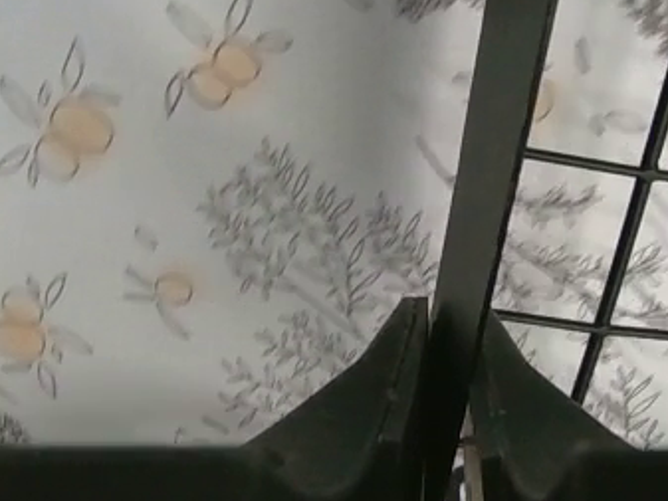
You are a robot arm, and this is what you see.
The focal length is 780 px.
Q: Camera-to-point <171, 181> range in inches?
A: 7.0
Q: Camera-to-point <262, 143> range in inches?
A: 6.7
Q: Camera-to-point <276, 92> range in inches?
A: 6.5
